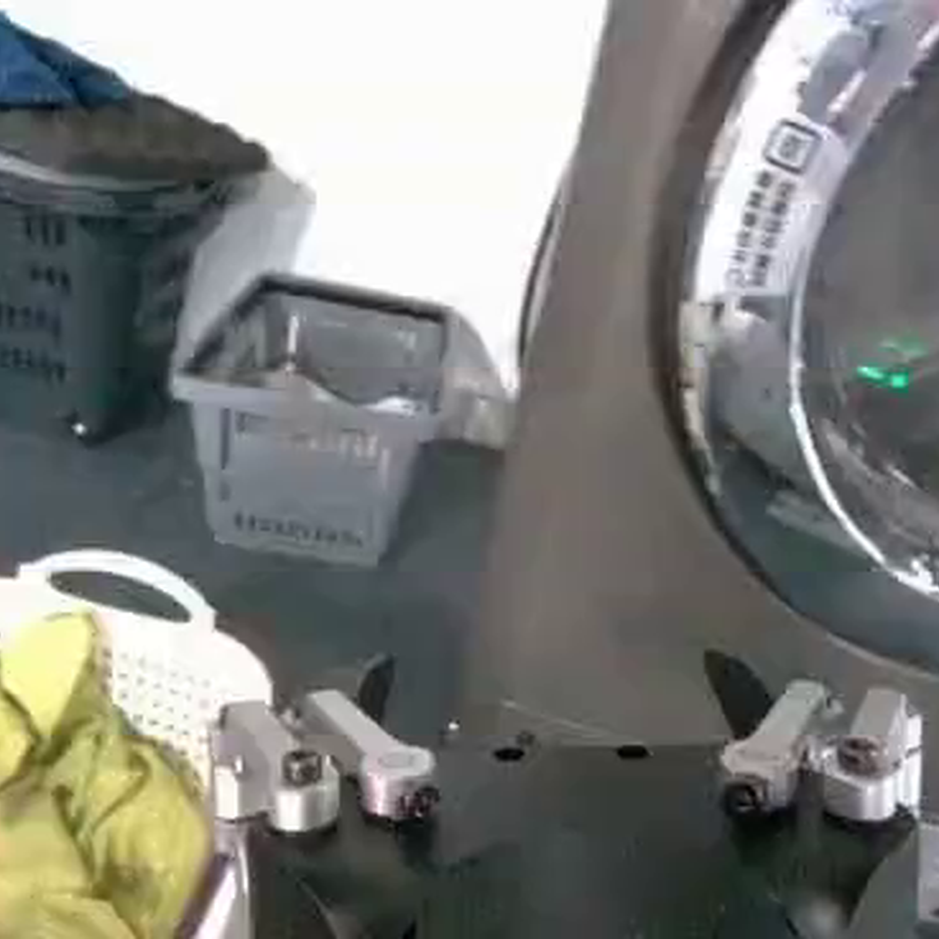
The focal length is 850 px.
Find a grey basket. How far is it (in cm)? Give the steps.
Pixel: (284, 458)
Opposite edges: (176, 394), (422, 442)
Size in the image = sqrt((422 - 176)^2 + (442 - 394)^2) = 251 px
Actual size ≈ 26.0 cm
Depth = focal length * actual size / size in the image = 850 * 26.0 / 251 = 88.0 cm
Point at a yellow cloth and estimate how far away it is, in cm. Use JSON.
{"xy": [36, 825], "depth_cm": 51.9}
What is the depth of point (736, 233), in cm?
46.0
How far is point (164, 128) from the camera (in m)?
1.006
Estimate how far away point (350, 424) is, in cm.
90.6
